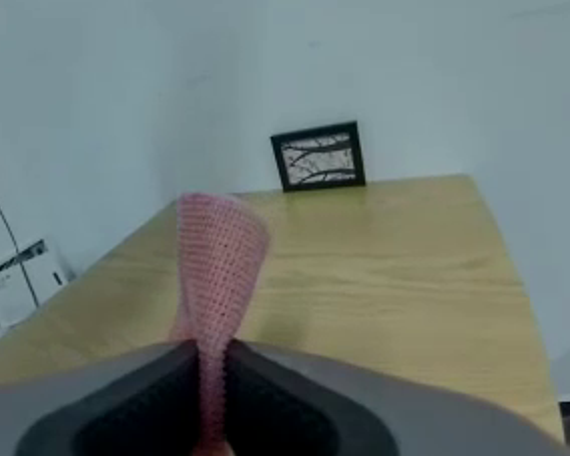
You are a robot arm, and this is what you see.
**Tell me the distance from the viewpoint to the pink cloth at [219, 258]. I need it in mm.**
approx. 107 millimetres

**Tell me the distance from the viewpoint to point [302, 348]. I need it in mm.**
approx. 261 millimetres

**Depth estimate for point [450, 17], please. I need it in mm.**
approx. 359 millimetres

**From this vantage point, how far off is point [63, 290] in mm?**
approx. 402 millimetres

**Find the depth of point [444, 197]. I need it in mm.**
approx. 425 millimetres

